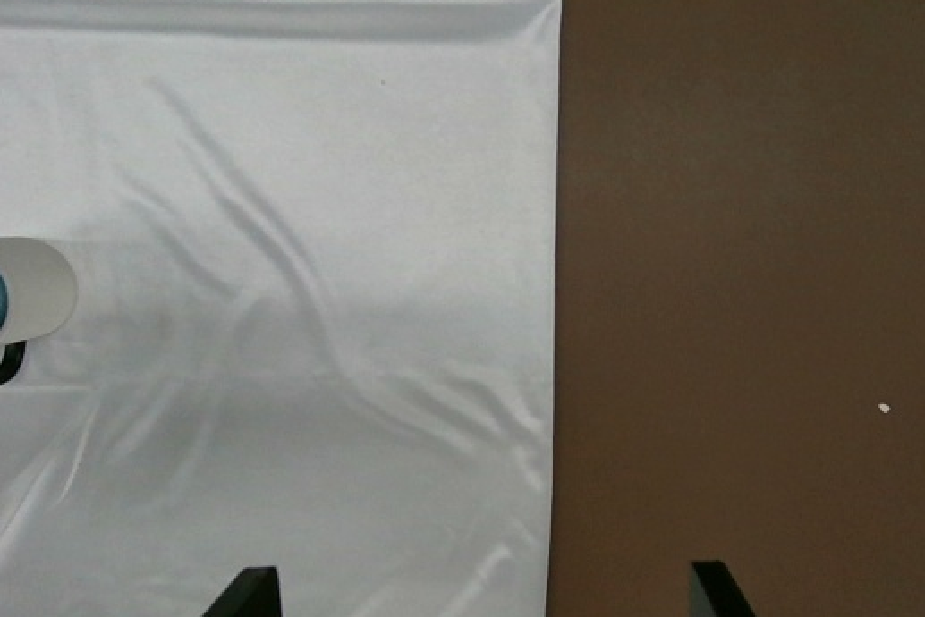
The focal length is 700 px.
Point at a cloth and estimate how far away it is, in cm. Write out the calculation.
Pixel: (292, 185)
Endpoints: (28, 356), (552, 365)
Span in the image = √((552 - 28)² + (365 - 356)²) = 524 px
Actual span ≈ 47.0 cm
Depth = focal length · actual span / span in the image = 700 · 47.0 / 524 = 62.8 cm
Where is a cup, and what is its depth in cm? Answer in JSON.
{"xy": [15, 281], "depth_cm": 52.3}
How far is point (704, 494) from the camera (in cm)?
63.4
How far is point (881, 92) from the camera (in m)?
0.583
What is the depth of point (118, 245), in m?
0.600
